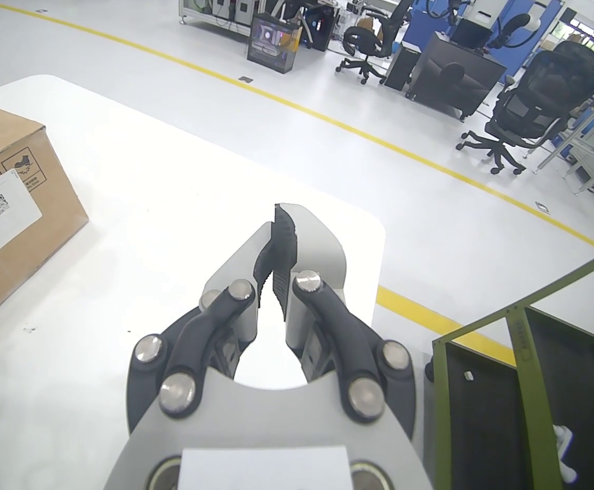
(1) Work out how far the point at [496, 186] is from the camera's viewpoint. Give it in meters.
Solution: Approximately 2.241 meters.
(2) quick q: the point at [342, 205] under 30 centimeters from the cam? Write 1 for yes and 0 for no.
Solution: 0
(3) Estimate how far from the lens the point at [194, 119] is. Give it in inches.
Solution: The point at [194, 119] sits about 63.6 inches away.
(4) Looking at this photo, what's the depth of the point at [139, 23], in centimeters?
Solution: 248.3 centimeters from the camera.
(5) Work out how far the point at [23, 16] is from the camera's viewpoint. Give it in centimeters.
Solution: Its depth is about 203.7 centimeters.
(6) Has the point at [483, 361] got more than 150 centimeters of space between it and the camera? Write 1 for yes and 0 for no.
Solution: 0
